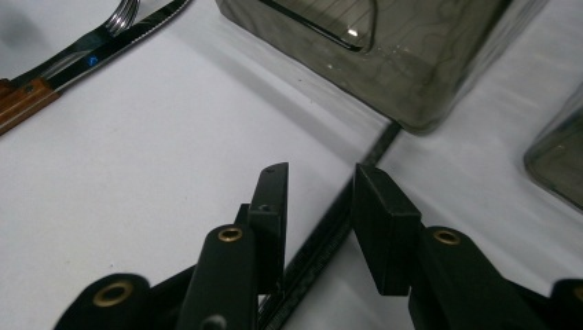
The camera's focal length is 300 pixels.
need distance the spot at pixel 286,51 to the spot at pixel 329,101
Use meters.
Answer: 0.037 meters
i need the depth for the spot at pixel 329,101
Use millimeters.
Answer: 148 millimeters
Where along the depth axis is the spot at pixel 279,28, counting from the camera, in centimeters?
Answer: 14.7 centimeters
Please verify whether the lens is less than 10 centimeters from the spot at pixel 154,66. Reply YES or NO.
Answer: NO
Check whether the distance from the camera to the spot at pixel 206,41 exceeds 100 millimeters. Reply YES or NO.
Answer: YES
